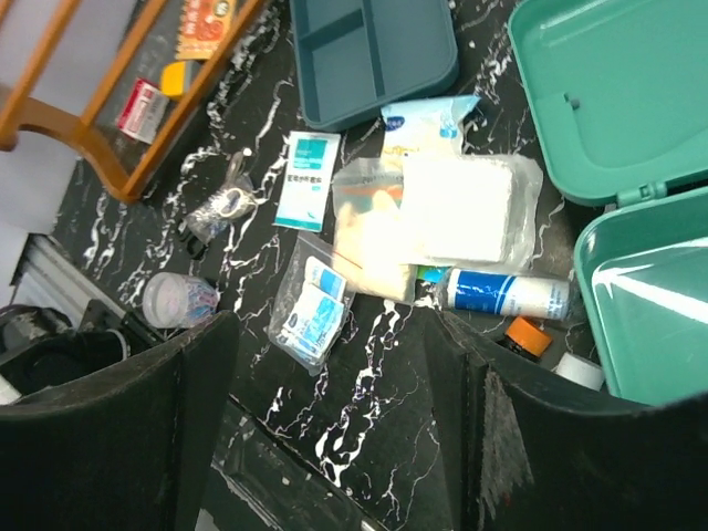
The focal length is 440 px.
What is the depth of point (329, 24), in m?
0.435
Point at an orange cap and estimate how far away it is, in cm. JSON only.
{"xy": [524, 332], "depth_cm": 30.4}
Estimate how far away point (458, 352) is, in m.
0.105
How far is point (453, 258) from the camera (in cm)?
34.6
